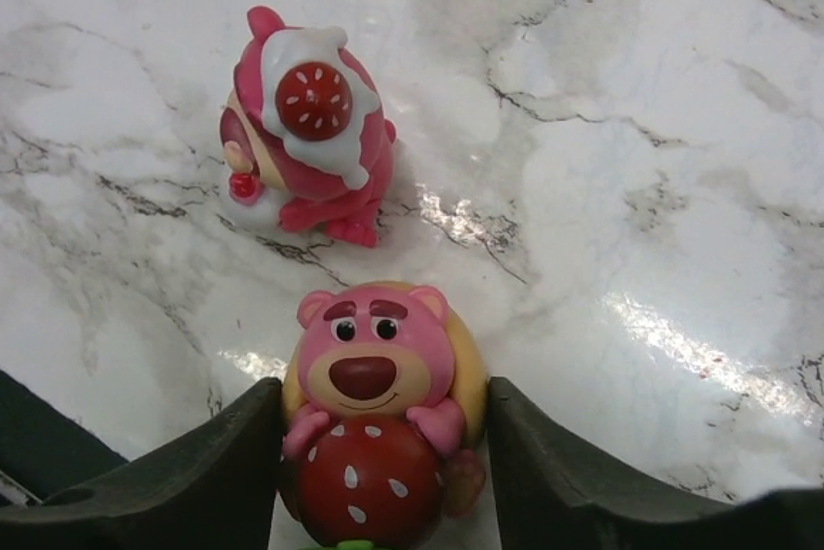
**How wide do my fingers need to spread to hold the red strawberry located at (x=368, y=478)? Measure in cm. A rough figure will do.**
It's about 3 centimetres across.

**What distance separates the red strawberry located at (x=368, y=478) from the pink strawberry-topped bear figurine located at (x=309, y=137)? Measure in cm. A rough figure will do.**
Approximately 7 centimetres.

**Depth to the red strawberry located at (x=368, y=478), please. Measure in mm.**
It's about 109 millimetres away.

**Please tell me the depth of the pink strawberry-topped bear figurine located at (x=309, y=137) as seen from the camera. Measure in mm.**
Somewhere near 100 millimetres.

